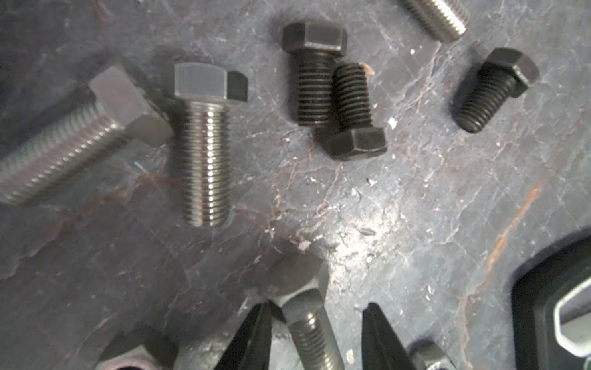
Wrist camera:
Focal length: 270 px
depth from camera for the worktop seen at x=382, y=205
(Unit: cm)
12.1 cm.
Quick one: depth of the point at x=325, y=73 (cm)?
9.4 cm.
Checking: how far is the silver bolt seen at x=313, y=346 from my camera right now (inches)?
4.1 in.
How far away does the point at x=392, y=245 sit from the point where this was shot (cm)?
12.5 cm.
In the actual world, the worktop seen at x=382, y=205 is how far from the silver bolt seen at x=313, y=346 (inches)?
2.4 in.
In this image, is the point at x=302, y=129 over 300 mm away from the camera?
No.
